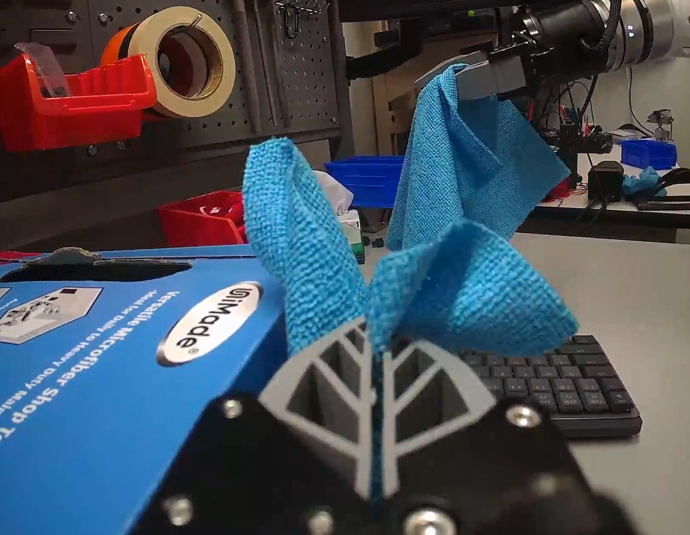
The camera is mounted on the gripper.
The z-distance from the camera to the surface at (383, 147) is 1.119 meters.
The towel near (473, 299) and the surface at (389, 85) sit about 1.040 meters from each other.
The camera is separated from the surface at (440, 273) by 0.122 meters.
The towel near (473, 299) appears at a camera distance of 0.118 meters.
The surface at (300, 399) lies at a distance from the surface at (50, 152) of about 0.474 meters.
